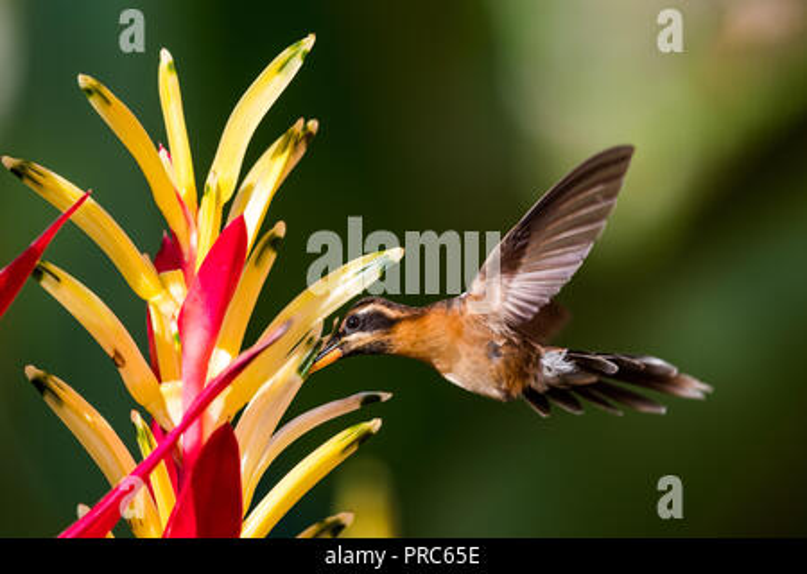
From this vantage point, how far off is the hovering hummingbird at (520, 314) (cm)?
33.1 centimetres
